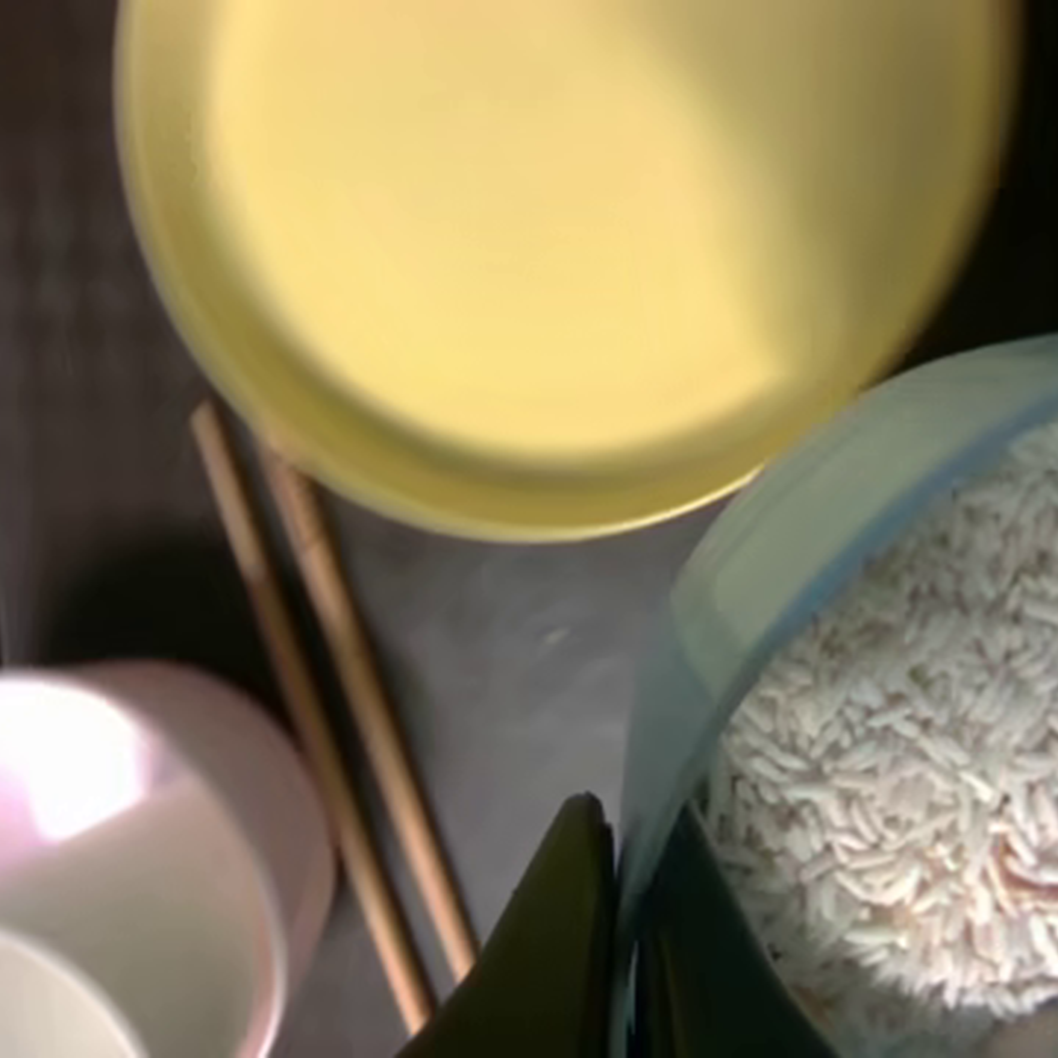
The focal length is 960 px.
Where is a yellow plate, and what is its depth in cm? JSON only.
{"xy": [553, 233], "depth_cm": 21.4}
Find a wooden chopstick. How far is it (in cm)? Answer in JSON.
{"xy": [207, 424], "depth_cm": 24.4}
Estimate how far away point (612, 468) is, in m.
0.22
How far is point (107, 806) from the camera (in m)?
0.23
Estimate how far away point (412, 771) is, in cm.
25.1
